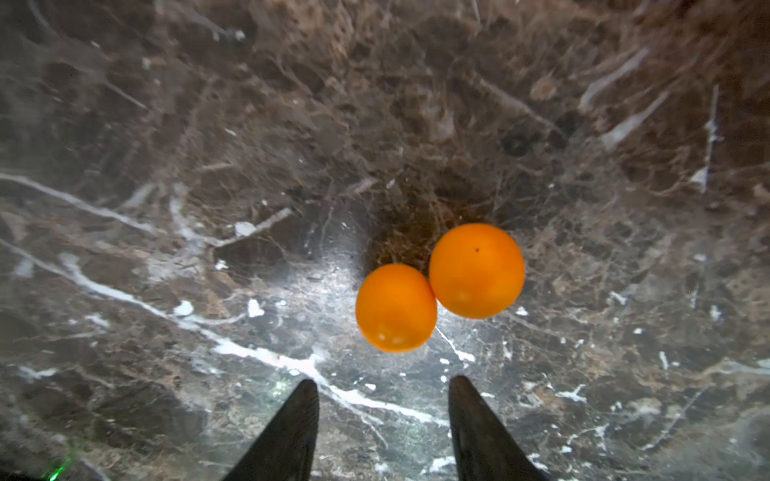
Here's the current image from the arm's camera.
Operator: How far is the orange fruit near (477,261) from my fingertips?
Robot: 5.4 centimeters
